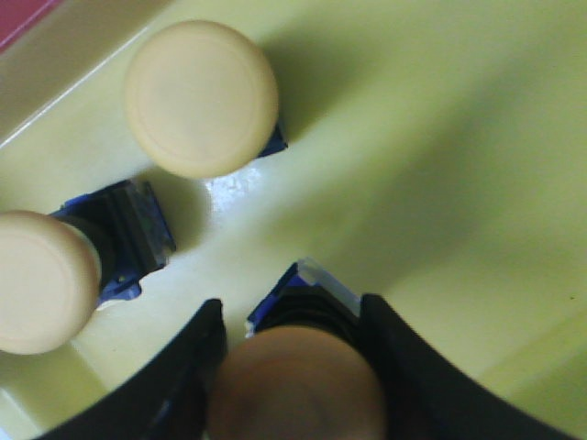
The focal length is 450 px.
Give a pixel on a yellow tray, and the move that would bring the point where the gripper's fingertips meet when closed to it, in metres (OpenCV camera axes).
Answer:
(440, 175), offset (0.060, -0.046, 0.073)

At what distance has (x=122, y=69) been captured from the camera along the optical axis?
0.615 feet

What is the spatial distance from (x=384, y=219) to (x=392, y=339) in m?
0.107

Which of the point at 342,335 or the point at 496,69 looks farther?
the point at 496,69

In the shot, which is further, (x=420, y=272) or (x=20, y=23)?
(x=420, y=272)

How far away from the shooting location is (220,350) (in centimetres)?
10.0

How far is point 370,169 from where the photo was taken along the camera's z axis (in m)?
0.191

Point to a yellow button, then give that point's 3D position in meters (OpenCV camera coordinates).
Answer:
(295, 386), at (0.001, 0.033, 0.083)

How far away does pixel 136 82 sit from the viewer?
4.46 inches

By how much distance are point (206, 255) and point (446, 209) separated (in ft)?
0.343

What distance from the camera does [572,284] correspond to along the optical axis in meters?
0.193

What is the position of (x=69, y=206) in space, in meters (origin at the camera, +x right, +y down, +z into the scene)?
(-0.076, -0.001, 0.156)

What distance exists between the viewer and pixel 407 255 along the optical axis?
0.194 metres

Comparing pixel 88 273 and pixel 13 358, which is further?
pixel 13 358

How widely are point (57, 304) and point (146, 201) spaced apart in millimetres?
69

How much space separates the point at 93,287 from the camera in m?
0.121

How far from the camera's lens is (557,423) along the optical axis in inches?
7.27

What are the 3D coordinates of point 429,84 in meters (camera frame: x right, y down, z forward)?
(0.057, -0.051, 0.185)
